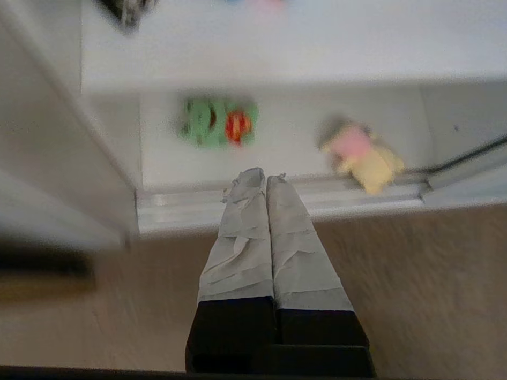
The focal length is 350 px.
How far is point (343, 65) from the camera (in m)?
0.405
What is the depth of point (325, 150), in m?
0.863
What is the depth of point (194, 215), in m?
0.800
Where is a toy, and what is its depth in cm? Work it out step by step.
Pixel: (370, 161)
Edges: (336, 135), (387, 184)
Span in pixels = √((387 − 336)² + (184 − 135)²) = 71 px
True span ≈ 16.4 cm
Depth = focal length × true span / span in pixels = 350 × 16.4 / 71 = 80.8 cm
